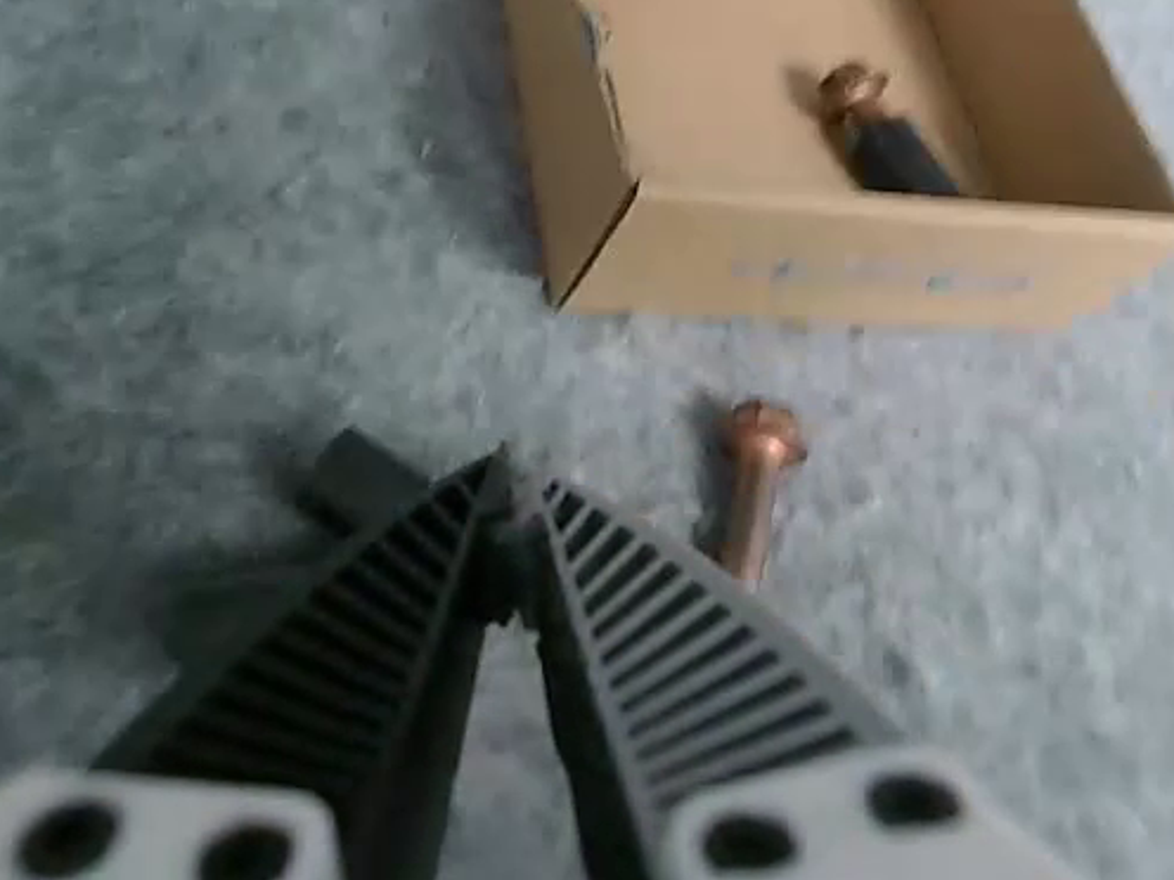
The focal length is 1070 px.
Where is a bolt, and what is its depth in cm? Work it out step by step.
Location: (760, 434)
Edge pixels: (757, 583), (767, 403)
Size in the image = sqrt((767 - 757)**2 + (583 - 403)**2) = 180 px
Physical size ~ 3.8 cm
Depth = focal length * physical size / size in the image = 1070 * 3.8 / 180 = 22.6 cm
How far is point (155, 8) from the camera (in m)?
0.24
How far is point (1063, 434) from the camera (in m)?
0.27
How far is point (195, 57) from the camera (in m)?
0.24
